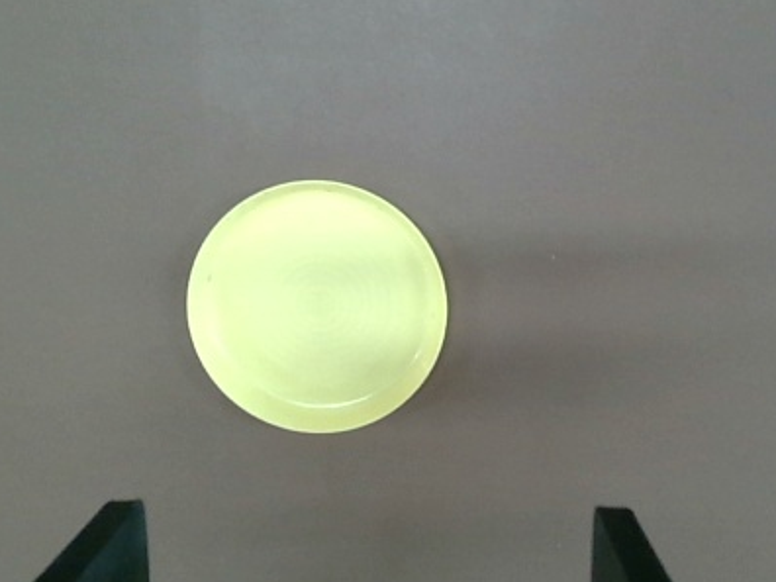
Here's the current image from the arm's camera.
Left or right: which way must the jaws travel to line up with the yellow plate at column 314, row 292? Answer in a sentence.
Compared with the jaws, the yellow plate at column 314, row 292 is off to the left.

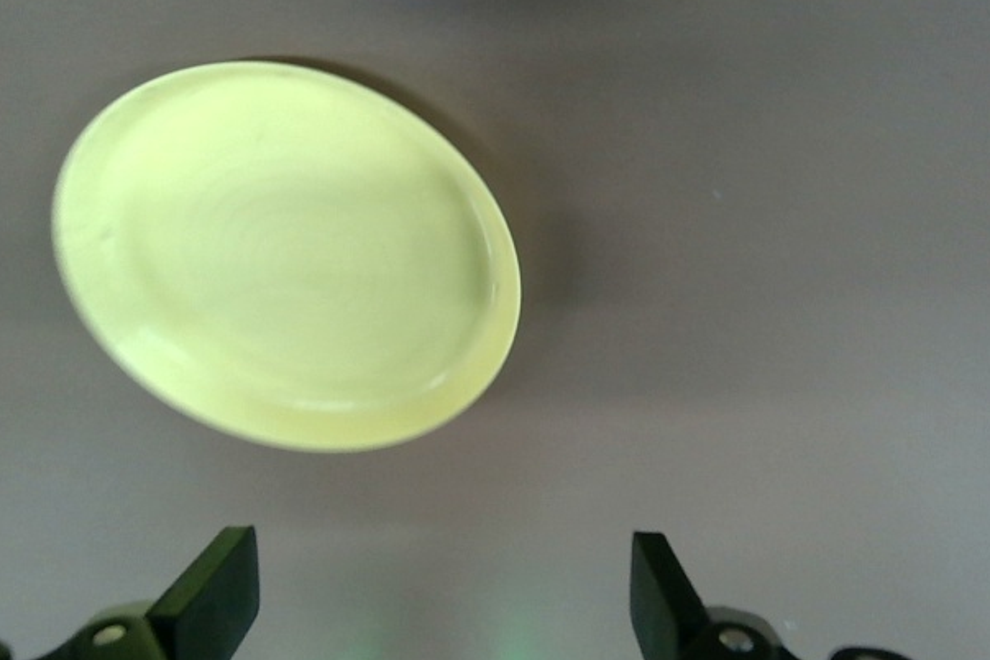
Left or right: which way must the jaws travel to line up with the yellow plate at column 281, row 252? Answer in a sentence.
Compared with the jaws, the yellow plate at column 281, row 252 is off to the left.

